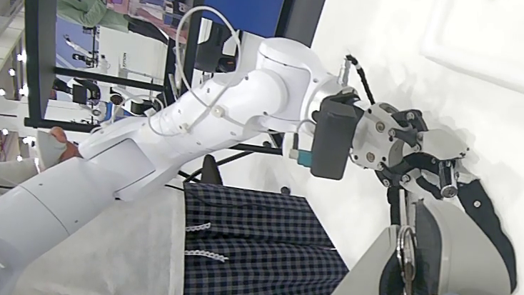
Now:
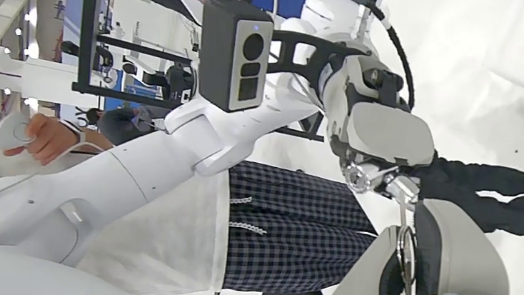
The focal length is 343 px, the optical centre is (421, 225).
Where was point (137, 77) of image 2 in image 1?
[125, 108]
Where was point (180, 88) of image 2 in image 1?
hidden
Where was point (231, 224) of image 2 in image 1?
[187, 253]
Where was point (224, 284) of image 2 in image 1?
out of view
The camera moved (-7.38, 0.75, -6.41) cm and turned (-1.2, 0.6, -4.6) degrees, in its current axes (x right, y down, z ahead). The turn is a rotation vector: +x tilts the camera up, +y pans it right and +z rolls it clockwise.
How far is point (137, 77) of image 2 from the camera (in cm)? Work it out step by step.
Same point in image 1: (125, 108)
Lens distortion: too large to triangulate
Estimated depth ~ 431.5 cm
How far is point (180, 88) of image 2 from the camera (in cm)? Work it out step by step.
Same point in image 1: hidden, so can't triangulate
Estimated depth ~ 432.0 cm
